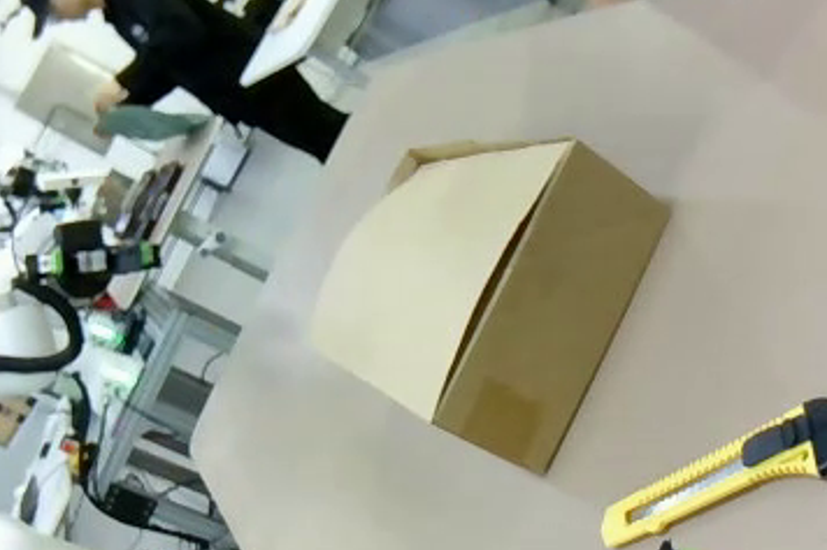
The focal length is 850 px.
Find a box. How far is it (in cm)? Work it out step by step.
Pixel: (479, 293)
Endpoints: (416, 412), (551, 142)
Size in the image = √((551 − 416)² + (412 − 142)²) = 302 px
Real size ≈ 18.0 cm
Depth = focal length × real size / size in the image = 850 × 18.0 / 302 = 50.7 cm
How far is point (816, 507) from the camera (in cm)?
33.3
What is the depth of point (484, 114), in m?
0.797
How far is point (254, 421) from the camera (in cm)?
97.4
